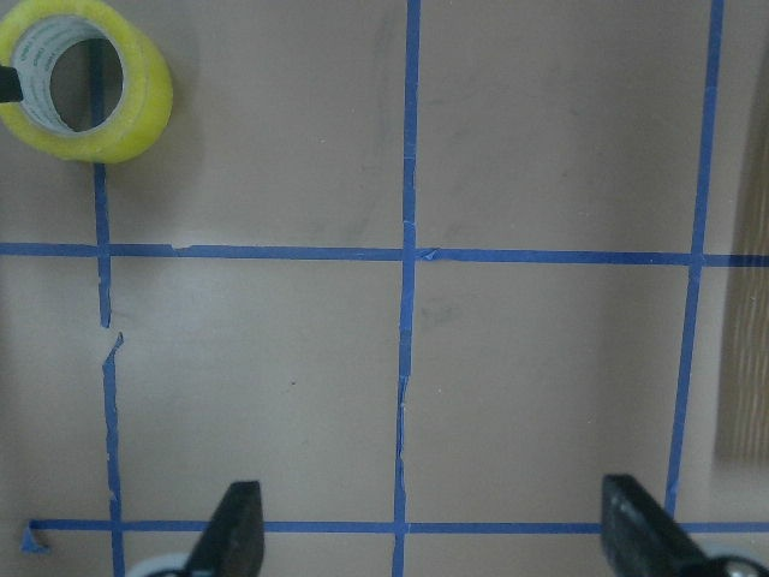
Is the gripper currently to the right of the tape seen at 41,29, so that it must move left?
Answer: Yes
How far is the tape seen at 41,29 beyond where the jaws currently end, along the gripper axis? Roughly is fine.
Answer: Approx. 25 cm
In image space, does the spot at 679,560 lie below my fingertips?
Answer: Yes
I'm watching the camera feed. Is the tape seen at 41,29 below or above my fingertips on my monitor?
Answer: Above
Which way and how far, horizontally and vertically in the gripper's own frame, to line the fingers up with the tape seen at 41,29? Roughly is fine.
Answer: Left by 25 cm; up by 21 cm
